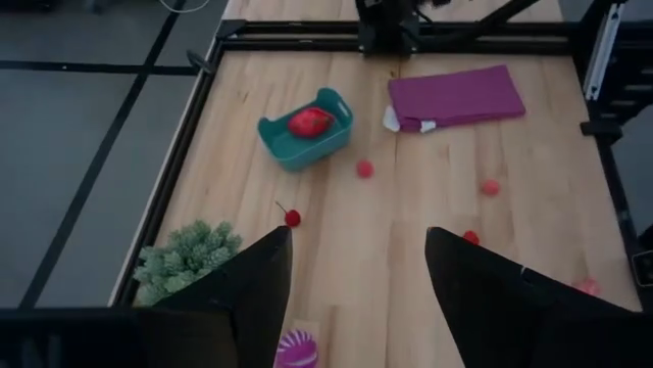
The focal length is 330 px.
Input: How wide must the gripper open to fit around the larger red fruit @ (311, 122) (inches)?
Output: 2.1
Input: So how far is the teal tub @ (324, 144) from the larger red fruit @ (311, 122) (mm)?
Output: 67
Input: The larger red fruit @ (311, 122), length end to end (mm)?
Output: 76
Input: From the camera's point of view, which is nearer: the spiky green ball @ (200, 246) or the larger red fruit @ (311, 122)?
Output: spiky green ball
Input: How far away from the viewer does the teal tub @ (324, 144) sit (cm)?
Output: 53.3
